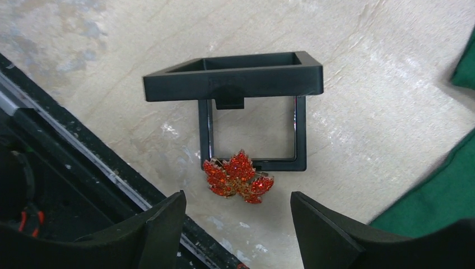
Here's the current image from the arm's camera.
Could you work out how far sideways the hand has to go to line up with the green cloth at pixel <437, 203> in centimeters? Answer in a sentence.
I'd say 12.4 centimeters right.
